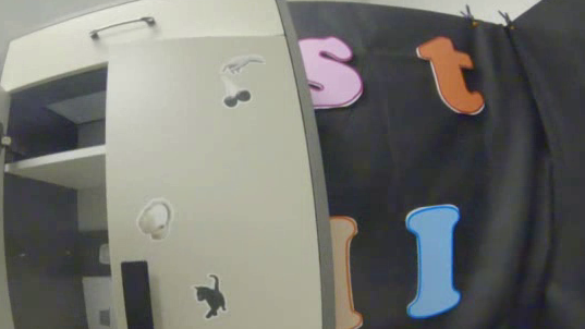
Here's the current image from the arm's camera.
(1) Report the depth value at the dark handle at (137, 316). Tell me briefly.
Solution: About 36.2 cm from the camera.
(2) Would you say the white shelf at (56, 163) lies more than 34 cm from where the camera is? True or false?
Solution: true
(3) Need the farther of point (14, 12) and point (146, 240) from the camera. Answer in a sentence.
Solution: The more distant is point (14, 12).
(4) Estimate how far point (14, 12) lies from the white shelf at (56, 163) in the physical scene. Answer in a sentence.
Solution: That's roughly 122.9 cm.
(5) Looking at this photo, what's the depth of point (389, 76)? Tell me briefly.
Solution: Somewhere near 88.9 cm.
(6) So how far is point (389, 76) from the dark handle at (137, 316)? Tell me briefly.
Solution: About 84.4 cm.
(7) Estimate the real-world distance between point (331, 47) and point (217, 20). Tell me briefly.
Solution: Somewhere around 44.2 cm.
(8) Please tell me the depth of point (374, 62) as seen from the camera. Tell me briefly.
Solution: Roughly 89.4 cm.
